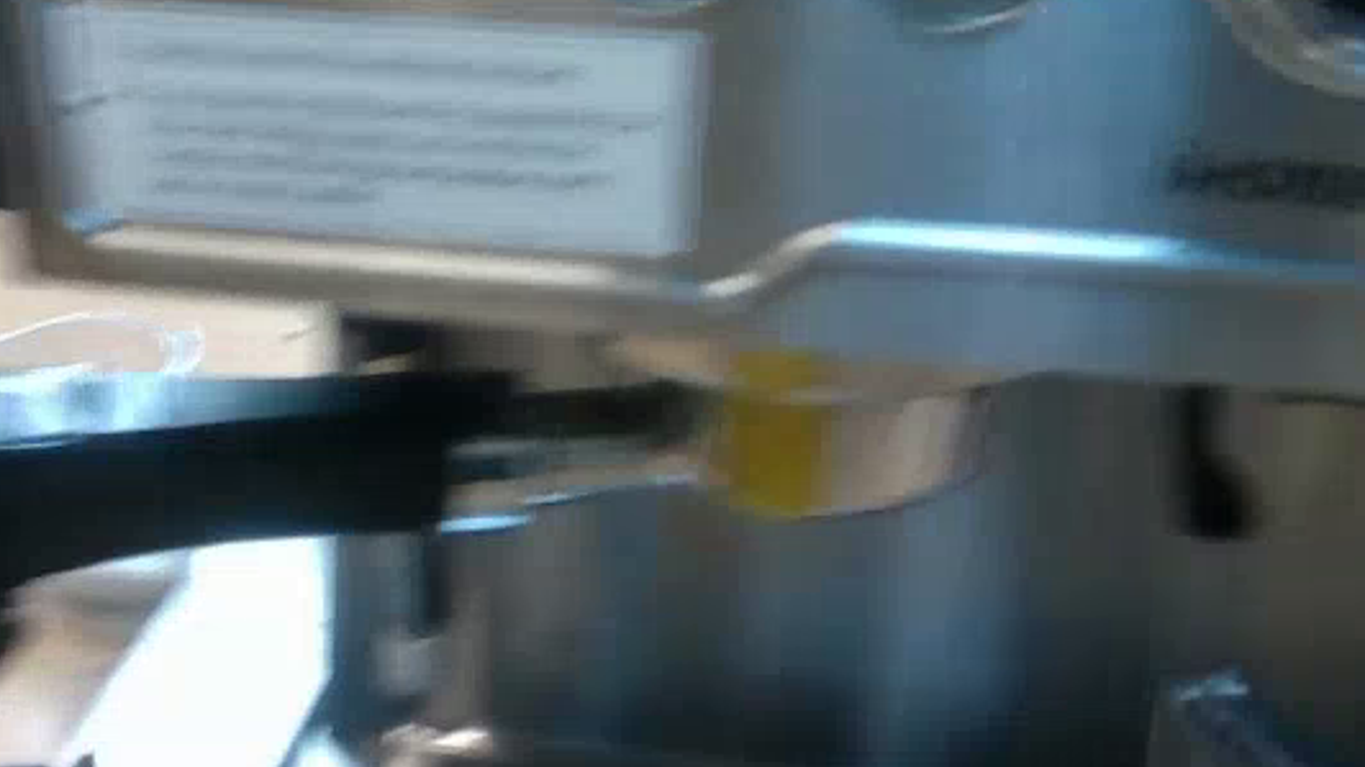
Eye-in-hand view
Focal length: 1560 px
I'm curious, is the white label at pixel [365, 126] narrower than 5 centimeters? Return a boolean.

True

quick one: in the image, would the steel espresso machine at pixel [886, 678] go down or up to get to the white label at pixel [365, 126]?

Up.

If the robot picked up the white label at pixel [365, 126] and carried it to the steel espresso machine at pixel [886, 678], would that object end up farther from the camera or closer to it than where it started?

Farther.

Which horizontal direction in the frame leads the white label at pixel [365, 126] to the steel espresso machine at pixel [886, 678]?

Right.

